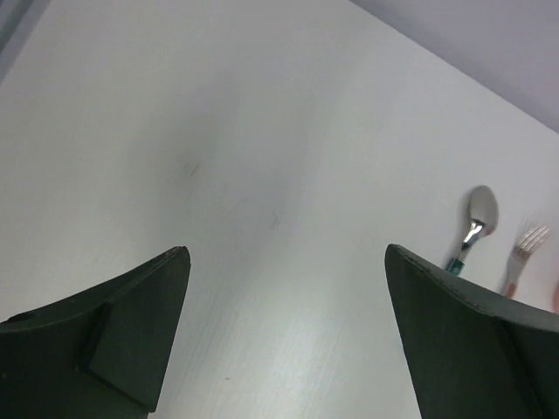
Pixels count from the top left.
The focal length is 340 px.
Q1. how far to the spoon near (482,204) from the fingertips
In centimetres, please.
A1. 32.5

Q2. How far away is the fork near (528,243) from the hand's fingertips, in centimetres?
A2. 37.9

